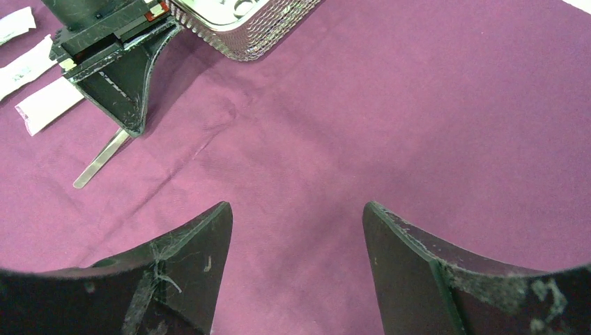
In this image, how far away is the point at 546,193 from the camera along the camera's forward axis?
0.845 feet

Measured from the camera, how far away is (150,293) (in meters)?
0.069

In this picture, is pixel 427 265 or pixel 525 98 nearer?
pixel 427 265

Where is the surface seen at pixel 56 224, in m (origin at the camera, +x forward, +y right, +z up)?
(0.299, -0.243, -0.054)

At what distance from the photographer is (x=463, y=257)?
7.9cm

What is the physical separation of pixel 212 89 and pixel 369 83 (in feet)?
0.540

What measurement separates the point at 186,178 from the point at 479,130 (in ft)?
0.936

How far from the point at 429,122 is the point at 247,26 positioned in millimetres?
192

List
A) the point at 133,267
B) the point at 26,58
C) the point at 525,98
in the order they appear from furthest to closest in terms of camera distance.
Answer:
the point at 26,58, the point at 525,98, the point at 133,267

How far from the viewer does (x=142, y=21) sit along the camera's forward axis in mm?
242

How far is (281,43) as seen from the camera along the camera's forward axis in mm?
332

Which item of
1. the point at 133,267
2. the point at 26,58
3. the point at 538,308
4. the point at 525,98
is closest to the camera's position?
the point at 538,308

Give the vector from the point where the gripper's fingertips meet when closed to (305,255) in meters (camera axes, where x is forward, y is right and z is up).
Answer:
(0.116, 0.007, -0.056)

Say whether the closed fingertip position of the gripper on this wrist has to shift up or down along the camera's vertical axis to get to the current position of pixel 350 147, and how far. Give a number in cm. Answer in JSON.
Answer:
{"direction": "up", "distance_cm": 4.1}

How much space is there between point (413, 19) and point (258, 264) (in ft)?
0.982

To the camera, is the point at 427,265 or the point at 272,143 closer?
the point at 427,265

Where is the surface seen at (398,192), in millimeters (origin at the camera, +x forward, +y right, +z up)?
(272, 90, -20)

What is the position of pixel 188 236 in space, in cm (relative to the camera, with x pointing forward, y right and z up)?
(9.7, -3.6, -2.1)

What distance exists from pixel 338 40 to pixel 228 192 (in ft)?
0.652

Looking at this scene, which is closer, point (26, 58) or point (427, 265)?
point (427, 265)

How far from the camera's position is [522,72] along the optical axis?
0.292 metres

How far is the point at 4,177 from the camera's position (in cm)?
32.1

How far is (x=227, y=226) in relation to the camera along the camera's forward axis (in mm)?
141

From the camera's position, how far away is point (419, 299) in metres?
0.080

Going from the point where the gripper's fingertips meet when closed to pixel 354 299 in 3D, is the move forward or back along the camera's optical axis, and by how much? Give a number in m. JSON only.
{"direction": "forward", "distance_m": 0.101}

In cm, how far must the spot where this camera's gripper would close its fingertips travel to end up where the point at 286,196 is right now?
13.3

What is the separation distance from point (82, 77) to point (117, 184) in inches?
4.38
